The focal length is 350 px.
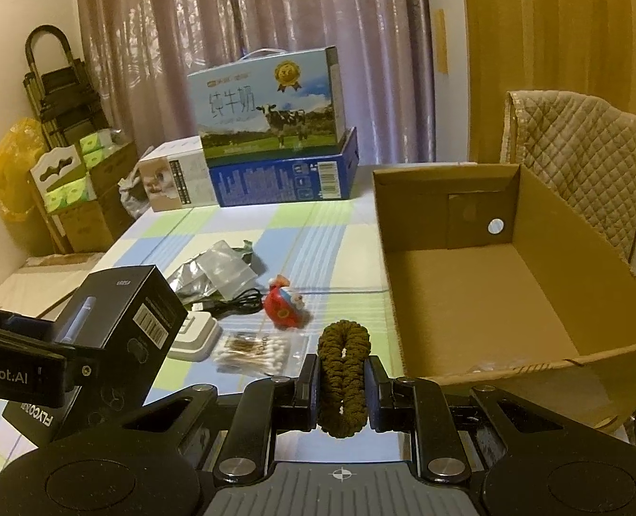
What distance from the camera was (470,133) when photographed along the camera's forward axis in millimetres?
743

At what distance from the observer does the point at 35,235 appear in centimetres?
135.9

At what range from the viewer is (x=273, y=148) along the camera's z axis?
654mm

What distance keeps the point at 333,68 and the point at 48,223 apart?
142.2cm

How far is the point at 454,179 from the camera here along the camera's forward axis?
0.440 meters

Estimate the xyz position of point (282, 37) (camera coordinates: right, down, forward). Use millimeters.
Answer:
(-177, -1018, 1418)

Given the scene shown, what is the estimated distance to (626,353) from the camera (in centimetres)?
15.6

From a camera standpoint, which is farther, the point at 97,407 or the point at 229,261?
the point at 229,261

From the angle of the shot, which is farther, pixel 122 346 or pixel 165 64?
pixel 165 64

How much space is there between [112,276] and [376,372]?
7.11 inches

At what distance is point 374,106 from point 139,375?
1.562m

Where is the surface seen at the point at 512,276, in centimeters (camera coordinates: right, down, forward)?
(25.9, 2.3, 42.8)

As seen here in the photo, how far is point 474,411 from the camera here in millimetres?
77

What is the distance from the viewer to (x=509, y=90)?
65.8 cm

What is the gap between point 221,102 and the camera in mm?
616

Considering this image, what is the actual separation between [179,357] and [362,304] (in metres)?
0.233

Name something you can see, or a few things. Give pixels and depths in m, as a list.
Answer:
- brown scrunchie (343,373): 0.126 m
- cardboard box (524,302): 0.387 m
